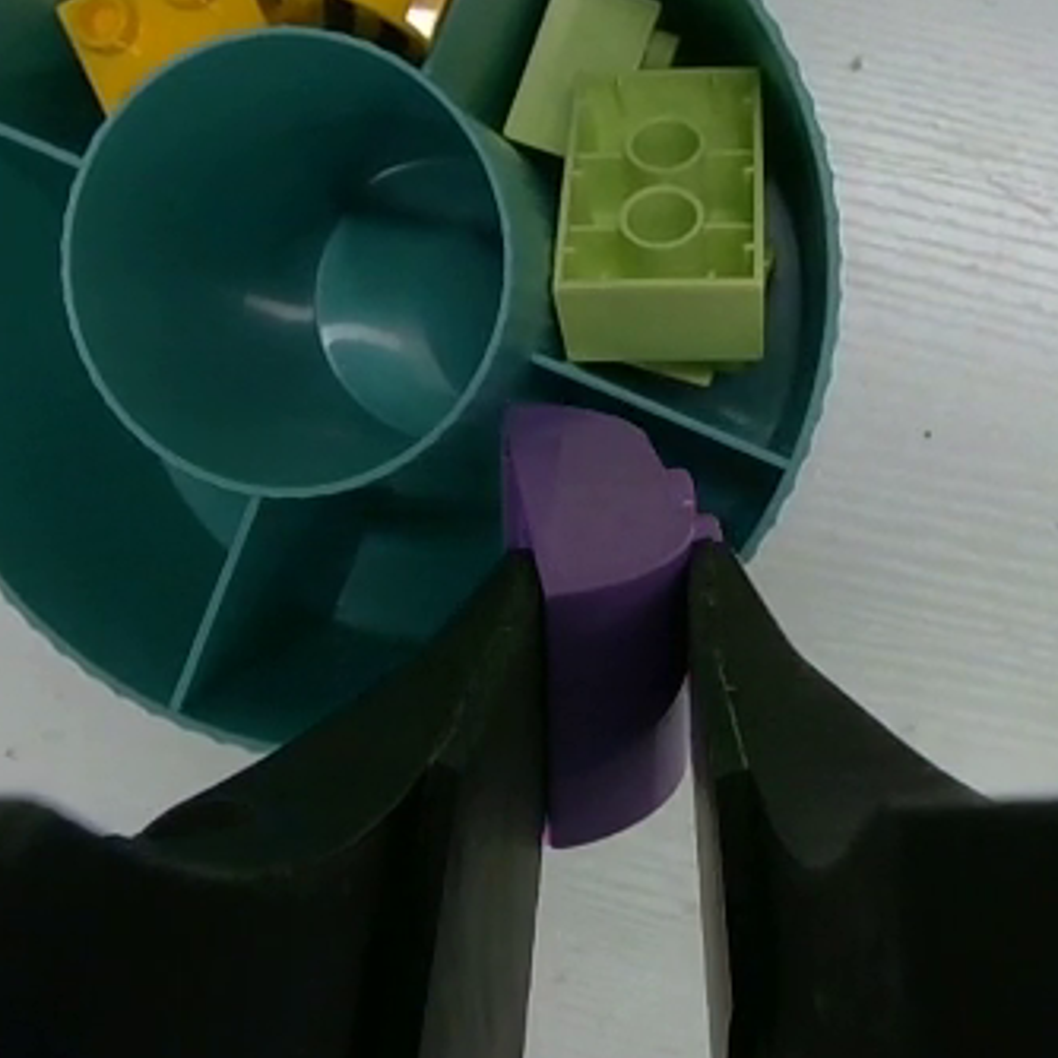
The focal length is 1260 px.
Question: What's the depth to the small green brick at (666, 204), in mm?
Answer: 201 mm

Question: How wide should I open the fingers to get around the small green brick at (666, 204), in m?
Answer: 0.032 m

